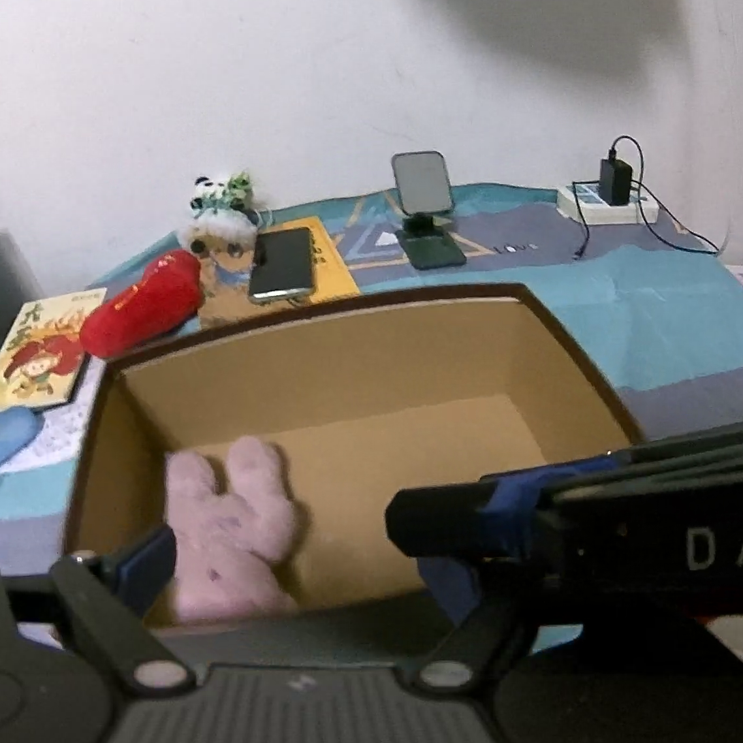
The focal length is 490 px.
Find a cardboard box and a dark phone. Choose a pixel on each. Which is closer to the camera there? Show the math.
Cardboard box: pixel (382, 394), depth ≈ 39.4 cm
Dark phone: pixel (281, 273), depth ≈ 55.8 cm
Comparison: 39.4 < 55.8
Closer to the camera: cardboard box
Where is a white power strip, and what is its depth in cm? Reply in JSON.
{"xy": [597, 211], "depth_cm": 58.1}
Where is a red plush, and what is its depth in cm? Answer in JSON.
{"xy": [165, 297], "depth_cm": 52.0}
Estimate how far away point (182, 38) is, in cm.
46.1
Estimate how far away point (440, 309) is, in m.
0.348
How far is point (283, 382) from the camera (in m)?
0.374
